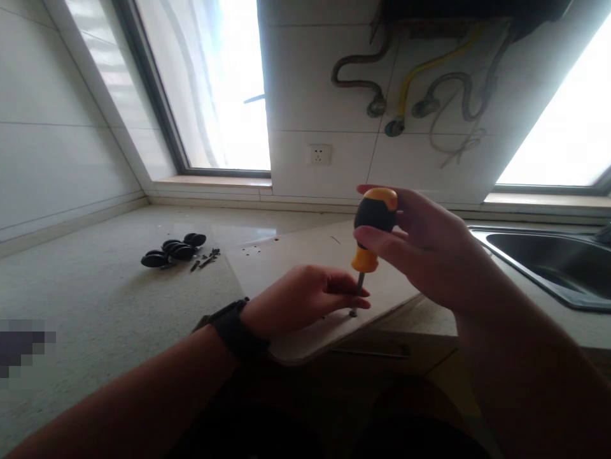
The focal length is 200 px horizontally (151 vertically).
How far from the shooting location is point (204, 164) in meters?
1.053

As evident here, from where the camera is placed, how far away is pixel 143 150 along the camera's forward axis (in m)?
0.878

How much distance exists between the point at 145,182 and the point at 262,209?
511 mm

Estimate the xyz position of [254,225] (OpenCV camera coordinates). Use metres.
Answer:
(-0.177, -0.019, 0.694)

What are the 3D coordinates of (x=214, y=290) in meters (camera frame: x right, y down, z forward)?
(-0.187, 0.167, 0.416)

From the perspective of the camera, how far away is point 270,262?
37.0 centimetres

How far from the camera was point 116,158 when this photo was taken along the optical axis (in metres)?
0.737

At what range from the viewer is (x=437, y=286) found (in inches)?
5.18

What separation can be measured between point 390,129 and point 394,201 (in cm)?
61.9

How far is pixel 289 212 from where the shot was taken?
815 mm

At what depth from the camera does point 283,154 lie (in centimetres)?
67.7

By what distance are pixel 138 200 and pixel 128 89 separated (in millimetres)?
557

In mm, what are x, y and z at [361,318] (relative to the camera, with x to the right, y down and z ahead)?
(71, 148, 253)

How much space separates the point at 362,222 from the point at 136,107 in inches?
45.04

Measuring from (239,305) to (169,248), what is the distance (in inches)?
16.15

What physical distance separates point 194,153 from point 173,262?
813 millimetres

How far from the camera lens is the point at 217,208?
2.811ft

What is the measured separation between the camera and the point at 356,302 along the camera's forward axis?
0.734ft
